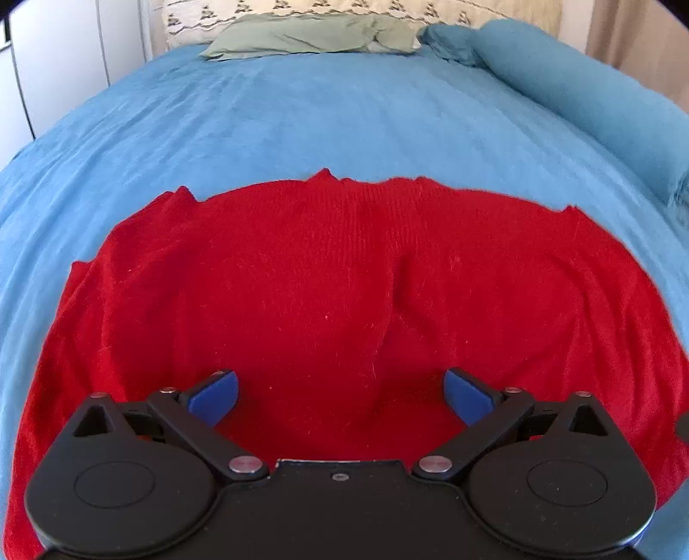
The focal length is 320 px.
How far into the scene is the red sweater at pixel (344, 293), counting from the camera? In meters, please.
0.159
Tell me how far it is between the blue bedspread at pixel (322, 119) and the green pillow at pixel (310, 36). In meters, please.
0.639
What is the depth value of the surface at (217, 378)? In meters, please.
0.113
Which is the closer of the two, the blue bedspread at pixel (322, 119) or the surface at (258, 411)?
surface at (258, 411)
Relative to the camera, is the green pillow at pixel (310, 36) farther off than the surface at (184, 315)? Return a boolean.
True
